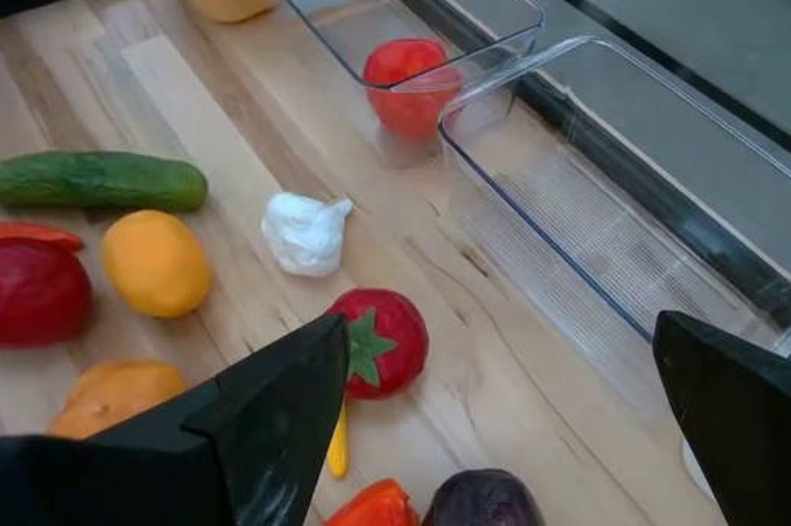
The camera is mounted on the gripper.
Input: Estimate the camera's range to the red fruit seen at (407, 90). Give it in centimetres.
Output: About 32.9 centimetres from the camera.
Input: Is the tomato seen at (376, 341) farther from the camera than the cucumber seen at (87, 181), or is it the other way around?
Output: The cucumber is the farther one.
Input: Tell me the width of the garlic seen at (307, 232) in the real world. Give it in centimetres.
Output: Close to 5.9 centimetres.
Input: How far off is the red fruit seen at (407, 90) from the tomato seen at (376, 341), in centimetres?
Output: Somewhere around 16.4 centimetres.
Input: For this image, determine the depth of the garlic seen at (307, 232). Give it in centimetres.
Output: It's roughly 32.8 centimetres from the lens.
